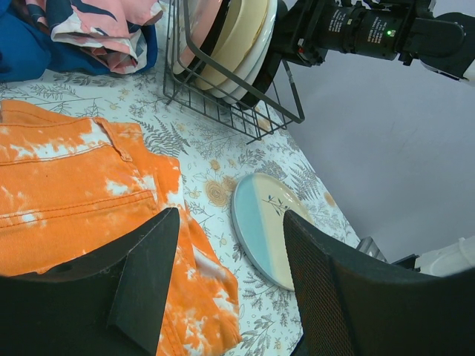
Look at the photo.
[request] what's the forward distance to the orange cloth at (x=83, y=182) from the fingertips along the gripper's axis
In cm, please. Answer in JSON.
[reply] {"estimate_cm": 8.6}
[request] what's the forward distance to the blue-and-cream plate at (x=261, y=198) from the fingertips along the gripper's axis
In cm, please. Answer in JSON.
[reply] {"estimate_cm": 21.2}
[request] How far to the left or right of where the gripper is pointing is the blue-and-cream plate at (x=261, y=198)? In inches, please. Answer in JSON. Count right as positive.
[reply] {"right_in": 2.0}
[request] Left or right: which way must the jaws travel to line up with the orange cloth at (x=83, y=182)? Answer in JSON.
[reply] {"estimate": "left"}
